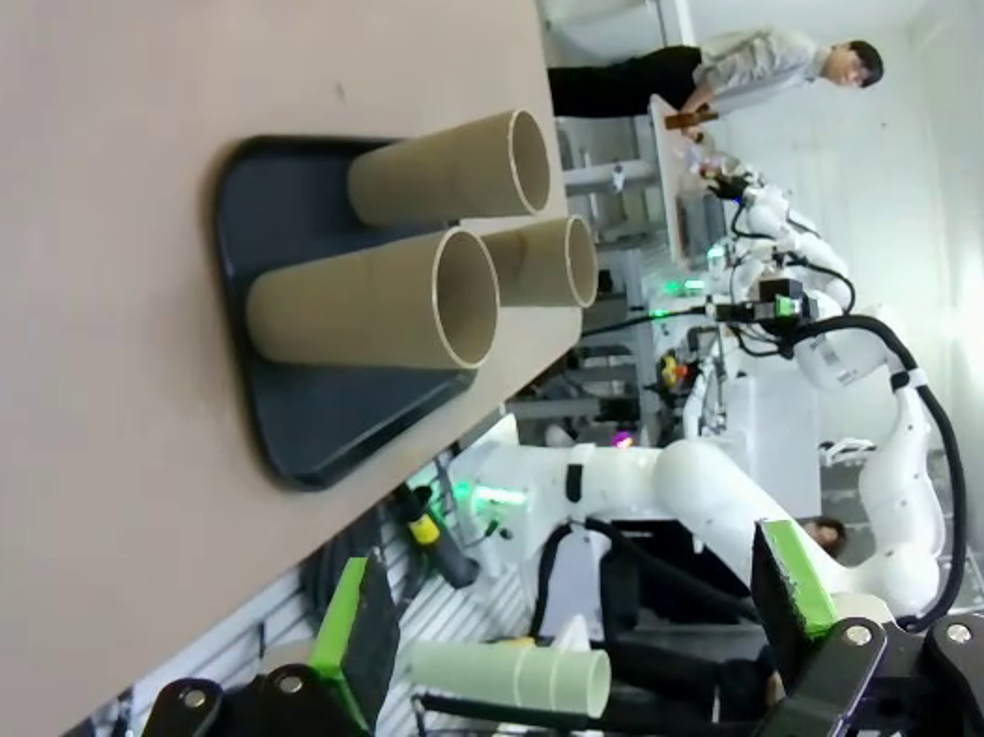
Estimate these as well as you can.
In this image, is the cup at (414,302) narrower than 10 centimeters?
Yep.
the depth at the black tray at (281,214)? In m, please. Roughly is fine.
About 0.48 meters from the camera.
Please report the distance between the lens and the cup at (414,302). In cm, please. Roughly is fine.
Estimated at 38 centimeters.
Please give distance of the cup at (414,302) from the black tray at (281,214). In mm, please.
I'd say 175 millimeters.
